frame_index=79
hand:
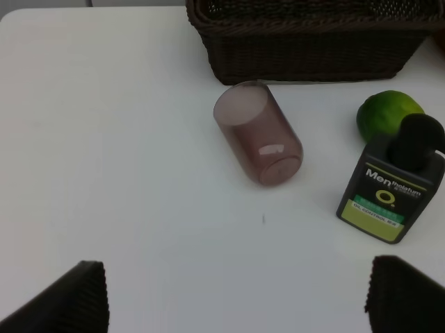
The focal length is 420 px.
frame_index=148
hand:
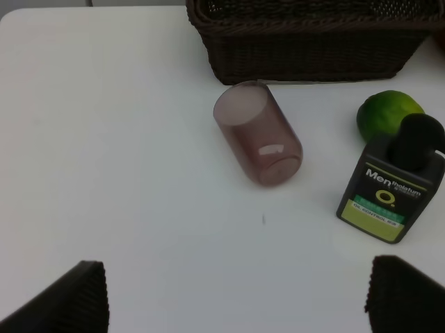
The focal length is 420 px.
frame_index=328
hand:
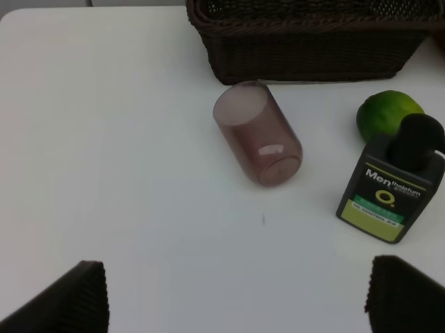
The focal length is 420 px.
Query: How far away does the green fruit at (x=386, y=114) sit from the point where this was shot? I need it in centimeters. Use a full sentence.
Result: The green fruit at (x=386, y=114) sits 44.0 centimeters from the camera.
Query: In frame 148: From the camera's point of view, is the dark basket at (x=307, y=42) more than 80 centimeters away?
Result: no
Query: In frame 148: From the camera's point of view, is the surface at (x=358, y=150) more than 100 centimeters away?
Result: no
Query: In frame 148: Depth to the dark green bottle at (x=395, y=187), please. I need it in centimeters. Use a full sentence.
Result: The dark green bottle at (x=395, y=187) lies at roughly 33.9 centimeters from the camera.
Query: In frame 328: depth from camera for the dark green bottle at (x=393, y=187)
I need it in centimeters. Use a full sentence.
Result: From the lens, the dark green bottle at (x=393, y=187) is about 34.0 centimeters away.
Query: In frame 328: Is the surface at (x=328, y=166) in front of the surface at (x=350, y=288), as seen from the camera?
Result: no
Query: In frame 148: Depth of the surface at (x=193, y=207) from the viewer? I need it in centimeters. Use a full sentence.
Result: The distance between the lens and the surface at (x=193, y=207) is 42.7 centimeters.
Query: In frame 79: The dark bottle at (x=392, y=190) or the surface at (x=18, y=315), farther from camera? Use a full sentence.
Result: Of the dark bottle at (x=392, y=190) and the surface at (x=18, y=315), the one farther from the camera is the dark bottle at (x=392, y=190).
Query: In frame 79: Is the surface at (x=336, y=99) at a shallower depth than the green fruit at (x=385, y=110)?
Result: no
